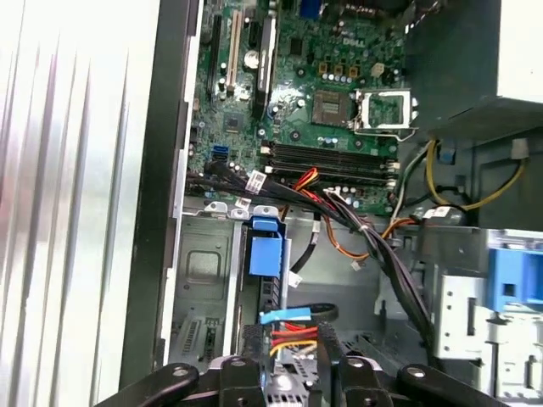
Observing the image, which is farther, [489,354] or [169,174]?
[489,354]

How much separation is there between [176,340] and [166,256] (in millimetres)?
131

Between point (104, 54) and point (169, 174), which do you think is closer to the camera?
point (169, 174)

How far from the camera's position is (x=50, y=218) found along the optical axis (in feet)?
1.177

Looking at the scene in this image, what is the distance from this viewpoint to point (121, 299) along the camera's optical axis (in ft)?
1.195

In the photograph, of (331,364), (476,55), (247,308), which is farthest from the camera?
(476,55)

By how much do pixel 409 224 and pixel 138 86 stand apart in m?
0.335

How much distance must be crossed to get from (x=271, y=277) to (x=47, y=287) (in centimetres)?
27.0

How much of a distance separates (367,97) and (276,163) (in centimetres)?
13.2

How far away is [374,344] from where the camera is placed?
38.9 cm

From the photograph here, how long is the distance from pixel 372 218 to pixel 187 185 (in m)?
0.215

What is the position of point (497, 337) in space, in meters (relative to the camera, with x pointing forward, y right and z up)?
(0.245, 0.168, -0.096)

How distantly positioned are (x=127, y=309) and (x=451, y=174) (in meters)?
0.392

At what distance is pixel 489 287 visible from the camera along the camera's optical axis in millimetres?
245

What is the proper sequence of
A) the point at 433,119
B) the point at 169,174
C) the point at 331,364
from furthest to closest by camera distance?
the point at 433,119, the point at 169,174, the point at 331,364

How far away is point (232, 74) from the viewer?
36.1 centimetres

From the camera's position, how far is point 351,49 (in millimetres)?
391

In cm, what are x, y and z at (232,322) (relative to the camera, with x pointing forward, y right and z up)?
(23.1, -2.5, -8.0)

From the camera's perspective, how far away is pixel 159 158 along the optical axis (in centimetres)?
20.9

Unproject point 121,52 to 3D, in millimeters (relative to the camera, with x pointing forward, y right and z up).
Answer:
(373, -166, 173)

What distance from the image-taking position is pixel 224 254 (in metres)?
0.377

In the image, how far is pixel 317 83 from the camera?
0.386m

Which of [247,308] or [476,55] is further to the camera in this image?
[476,55]
